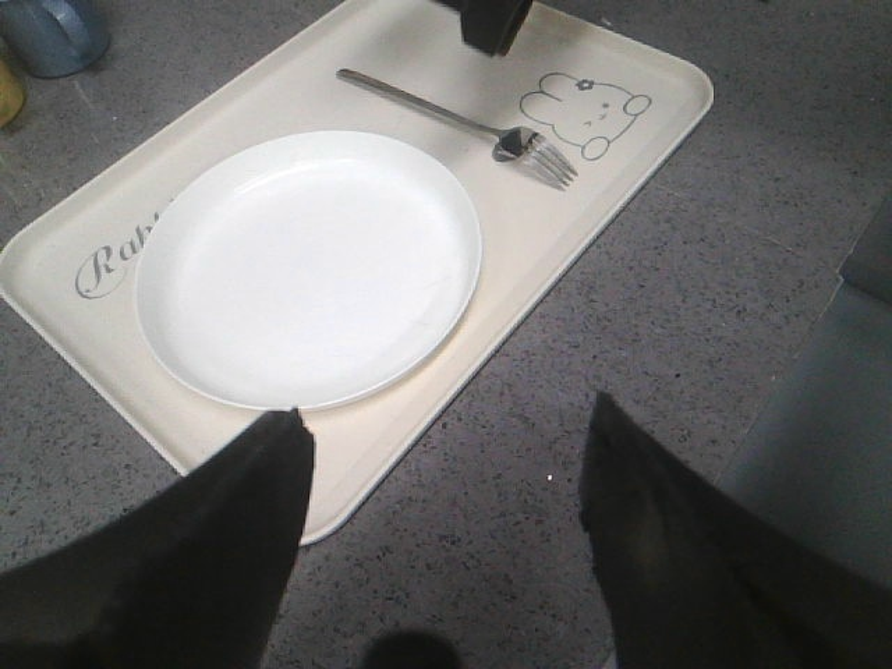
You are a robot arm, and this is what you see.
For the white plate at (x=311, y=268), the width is 182 mm.
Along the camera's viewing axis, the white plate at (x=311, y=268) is 380 mm out.
